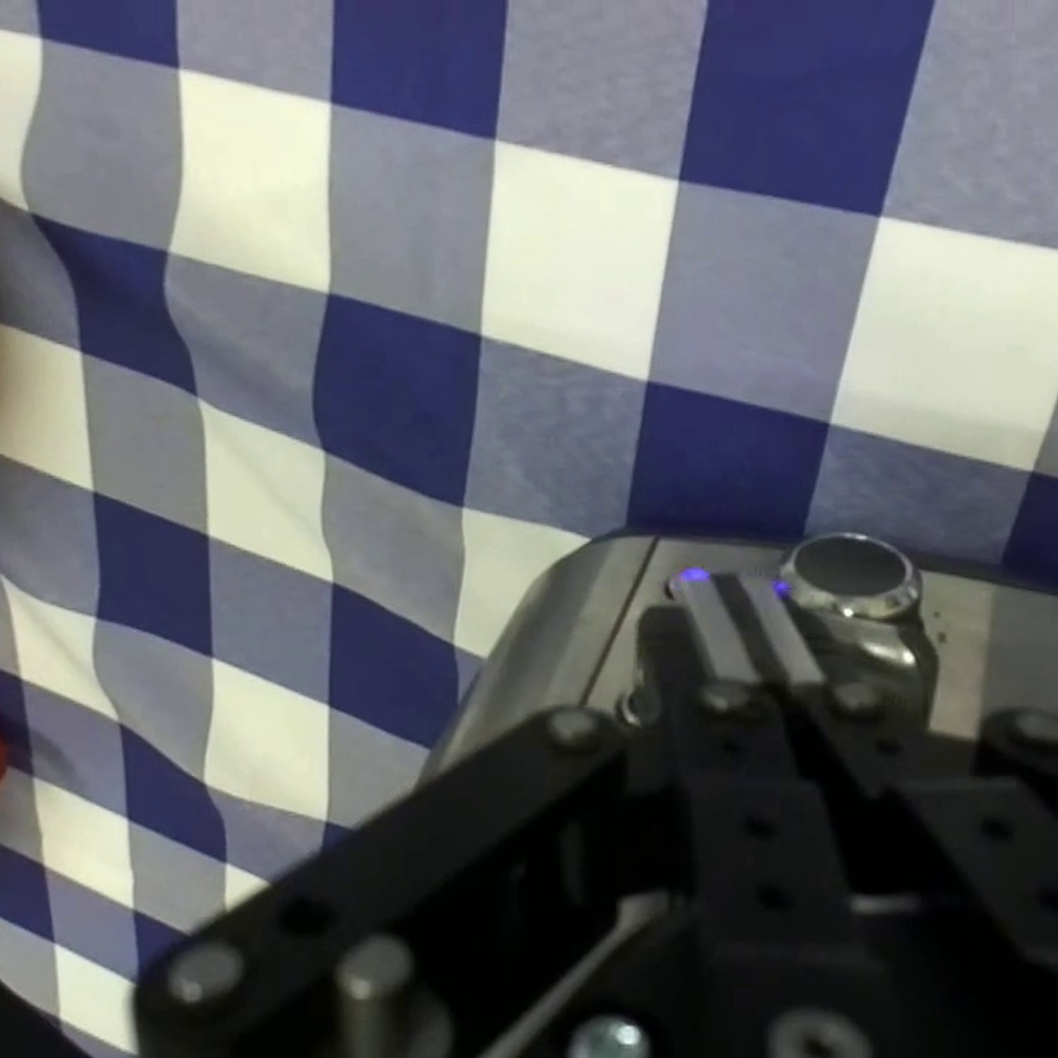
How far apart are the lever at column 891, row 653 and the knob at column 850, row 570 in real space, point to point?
0.017 m
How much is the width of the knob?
0.025 m
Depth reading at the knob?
0.201 m
